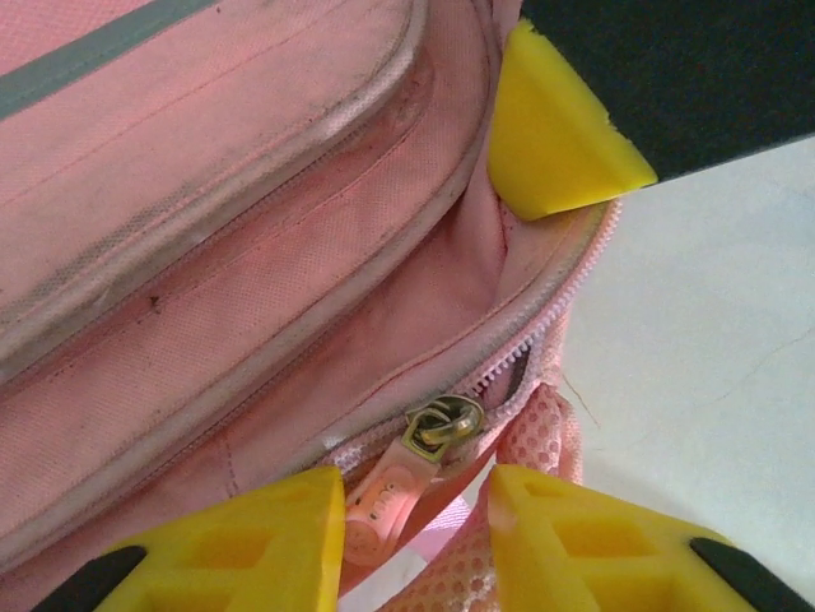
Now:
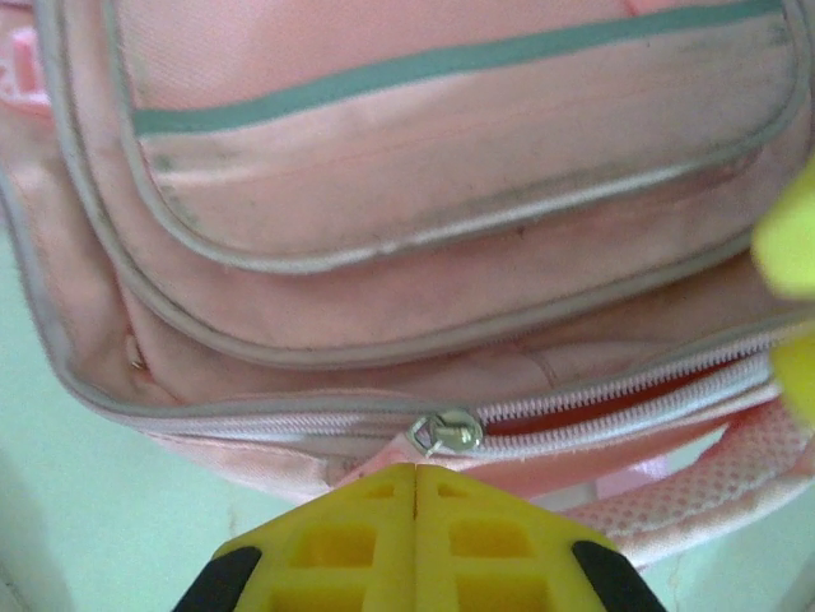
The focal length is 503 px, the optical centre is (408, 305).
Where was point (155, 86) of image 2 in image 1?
out of view
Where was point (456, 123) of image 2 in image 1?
out of view
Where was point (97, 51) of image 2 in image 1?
out of view
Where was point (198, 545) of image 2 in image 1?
out of view
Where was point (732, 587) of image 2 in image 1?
hidden
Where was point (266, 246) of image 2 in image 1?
out of view
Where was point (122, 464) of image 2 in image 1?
out of view
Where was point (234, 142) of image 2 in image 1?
out of view
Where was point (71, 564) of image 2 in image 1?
out of view
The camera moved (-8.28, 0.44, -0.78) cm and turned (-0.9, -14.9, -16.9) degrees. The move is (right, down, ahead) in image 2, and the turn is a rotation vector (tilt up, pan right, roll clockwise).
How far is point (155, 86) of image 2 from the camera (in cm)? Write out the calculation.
Same point in image 1: out of view, so can't triangulate
Depth by eye ≈ 16.0 cm
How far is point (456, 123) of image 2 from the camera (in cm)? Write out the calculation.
Same point in image 1: out of view, so can't triangulate
Depth by eye ≈ 15.8 cm
